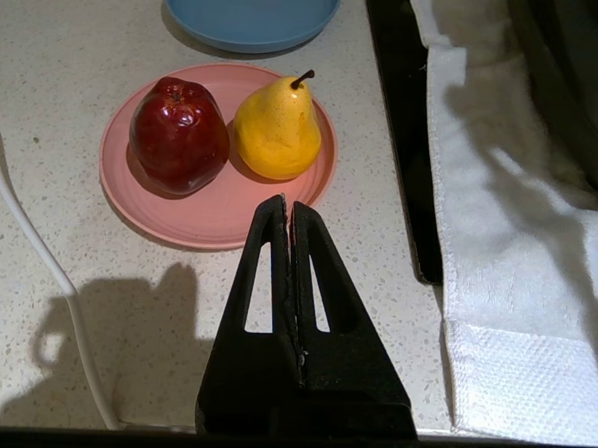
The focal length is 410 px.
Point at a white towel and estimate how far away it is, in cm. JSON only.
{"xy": [517, 268], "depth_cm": 29.8}
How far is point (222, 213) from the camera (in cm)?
31.8
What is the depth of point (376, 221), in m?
0.328
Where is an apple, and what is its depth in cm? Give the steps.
Position in the image: (179, 133)
Edge pixels: (143, 99), (217, 174)
Size in the image = √((217 - 143)² + (174 - 99)²) = 105 px
Actual size ≈ 7.2 cm
Depth = focal length · actual size / size in the image = 410 · 7.2 / 105 = 28.1 cm
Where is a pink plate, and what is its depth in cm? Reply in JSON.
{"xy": [212, 218], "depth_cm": 31.6}
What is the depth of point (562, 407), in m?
0.255
